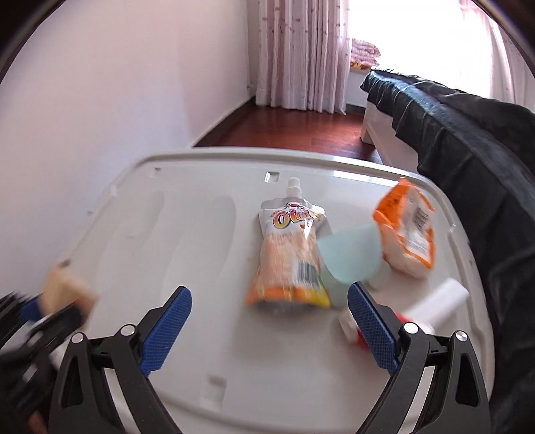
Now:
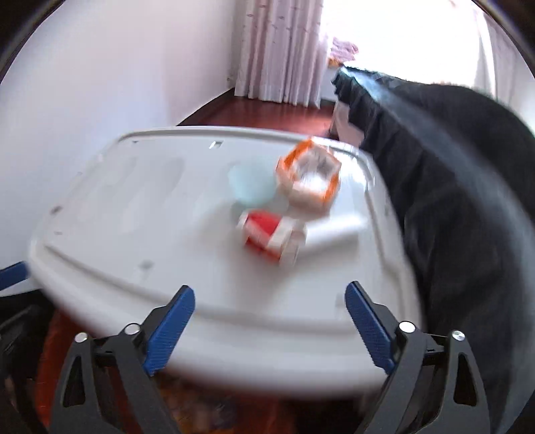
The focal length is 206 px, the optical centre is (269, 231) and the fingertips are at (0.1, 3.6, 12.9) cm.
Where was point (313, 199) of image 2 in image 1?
[420, 267]
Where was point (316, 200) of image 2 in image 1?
[421, 266]
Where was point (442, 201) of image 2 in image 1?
[529, 259]
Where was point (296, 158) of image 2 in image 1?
[398, 210]
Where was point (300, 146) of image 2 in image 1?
[396, 191]
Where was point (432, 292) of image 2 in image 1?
[503, 345]
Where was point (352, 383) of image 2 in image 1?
out of view
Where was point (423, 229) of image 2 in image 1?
[505, 284]
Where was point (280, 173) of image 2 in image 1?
[385, 234]
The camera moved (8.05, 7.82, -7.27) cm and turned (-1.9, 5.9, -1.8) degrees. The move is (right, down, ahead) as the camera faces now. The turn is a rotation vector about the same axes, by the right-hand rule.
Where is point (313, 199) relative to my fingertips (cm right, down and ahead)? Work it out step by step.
Same point in image 1: (420, 267)
Lens distortion: too large to triangulate
Depth ≈ 25.7 cm
Right of the camera ≈ 5.6 cm
Down from the camera ≈ -4.1 cm
From the fingertips = (right, down, depth) - fingertips = (5.6, -4.1, 25.7) - (0.1, 3.6, 12.9) = (5.5, -7.7, 12.8) cm
Would the fingertips close on that exact spot? no
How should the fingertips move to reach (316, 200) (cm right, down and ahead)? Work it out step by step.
Same point in image 1: (421, 266)
Lens distortion: too large to triangulate
Depth ≈ 25.7 cm
Right of the camera ≈ 6.0 cm
Down from the camera ≈ -4.0 cm
From the fingertips = (right, down, depth) - fingertips = (6.0, -4.0, 25.7) - (0.1, 3.6, 12.9) = (5.9, -7.6, 12.8) cm
Would the fingertips close on that exact spot? no
